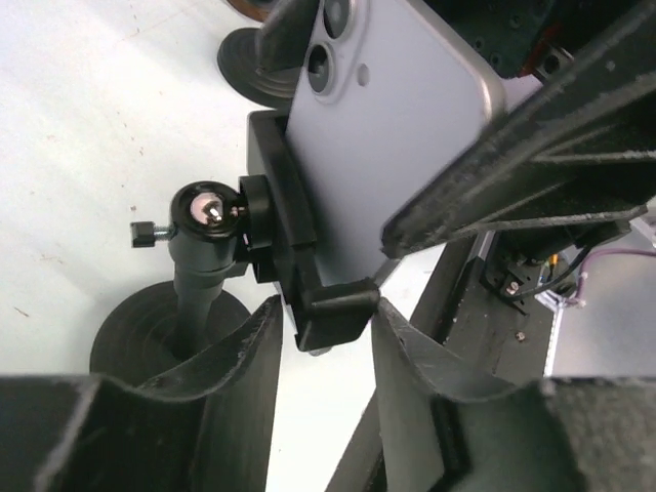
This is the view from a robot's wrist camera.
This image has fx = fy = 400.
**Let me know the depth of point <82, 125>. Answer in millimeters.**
about 334 millimeters

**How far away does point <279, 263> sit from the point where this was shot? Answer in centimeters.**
about 14.7 centimeters

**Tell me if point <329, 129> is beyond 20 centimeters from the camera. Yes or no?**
no

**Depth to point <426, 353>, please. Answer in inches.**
about 3.6 inches

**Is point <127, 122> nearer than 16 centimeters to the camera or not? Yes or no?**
no

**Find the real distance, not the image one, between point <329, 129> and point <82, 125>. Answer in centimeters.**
about 29.9 centimeters

